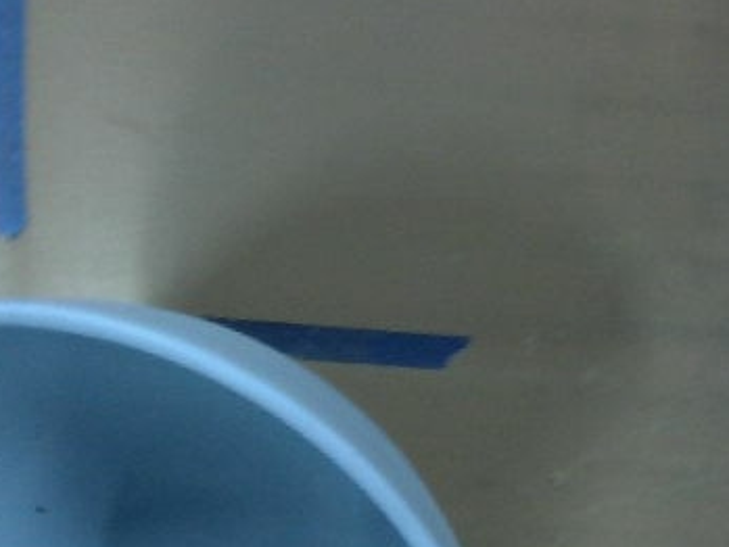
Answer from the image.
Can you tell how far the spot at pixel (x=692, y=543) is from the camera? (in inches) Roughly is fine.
10 inches.
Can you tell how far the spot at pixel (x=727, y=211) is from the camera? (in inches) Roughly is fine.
10 inches.
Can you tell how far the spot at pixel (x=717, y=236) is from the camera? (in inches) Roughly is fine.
10 inches.
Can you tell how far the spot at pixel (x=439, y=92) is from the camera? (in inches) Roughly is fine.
10 inches.
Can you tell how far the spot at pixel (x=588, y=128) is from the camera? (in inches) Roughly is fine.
10 inches.
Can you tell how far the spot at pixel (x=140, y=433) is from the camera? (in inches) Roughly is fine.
7 inches.
